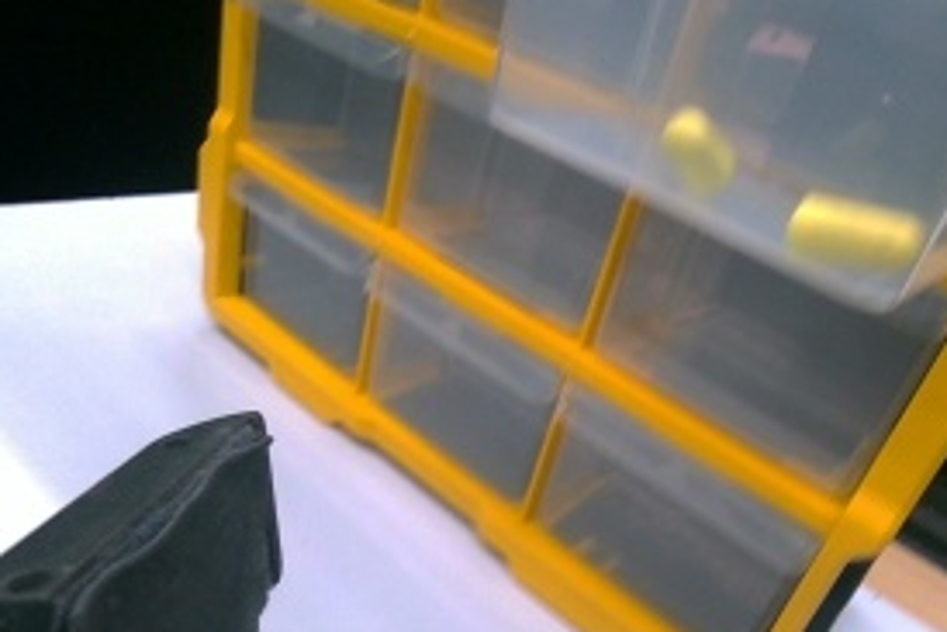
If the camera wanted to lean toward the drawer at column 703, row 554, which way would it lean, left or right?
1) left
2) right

2

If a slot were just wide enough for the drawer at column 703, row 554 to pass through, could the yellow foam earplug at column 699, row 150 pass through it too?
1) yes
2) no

1

